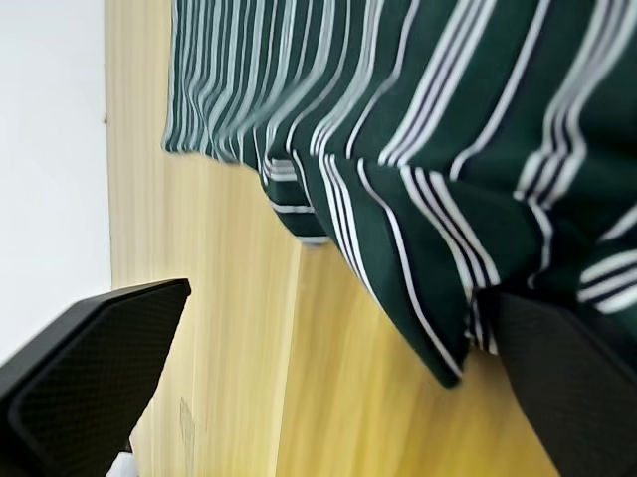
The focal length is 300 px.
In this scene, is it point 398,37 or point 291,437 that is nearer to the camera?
point 398,37

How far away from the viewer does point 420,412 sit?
115 millimetres

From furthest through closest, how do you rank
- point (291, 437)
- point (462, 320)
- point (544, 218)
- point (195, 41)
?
point (195, 41) → point (291, 437) → point (462, 320) → point (544, 218)

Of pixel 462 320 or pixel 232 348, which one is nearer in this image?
pixel 462 320

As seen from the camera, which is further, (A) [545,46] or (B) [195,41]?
(B) [195,41]

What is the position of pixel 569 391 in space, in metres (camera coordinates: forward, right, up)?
(0.055, 0.046, -0.025)

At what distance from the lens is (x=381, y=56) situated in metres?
0.114

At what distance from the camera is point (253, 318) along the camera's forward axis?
206mm

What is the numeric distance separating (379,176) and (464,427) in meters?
0.091

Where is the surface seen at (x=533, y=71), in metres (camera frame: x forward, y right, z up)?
(0.075, 0.053, 0.047)

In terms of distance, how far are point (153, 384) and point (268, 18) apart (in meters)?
0.200

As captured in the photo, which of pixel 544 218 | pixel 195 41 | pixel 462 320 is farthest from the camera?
pixel 195 41

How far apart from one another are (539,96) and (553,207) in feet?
0.109

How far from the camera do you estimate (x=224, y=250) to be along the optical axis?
0.777ft

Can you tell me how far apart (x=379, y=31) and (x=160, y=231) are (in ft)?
1.126

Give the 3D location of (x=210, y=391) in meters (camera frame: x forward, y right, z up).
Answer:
(0.271, -0.101, -0.120)

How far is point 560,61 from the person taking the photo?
70mm

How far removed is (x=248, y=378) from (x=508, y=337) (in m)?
0.186

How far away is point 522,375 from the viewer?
6.8 cm

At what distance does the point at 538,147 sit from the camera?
78 mm

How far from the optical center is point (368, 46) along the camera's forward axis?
11.9cm

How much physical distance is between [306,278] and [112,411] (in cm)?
10.8

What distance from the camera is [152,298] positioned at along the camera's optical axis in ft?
0.253
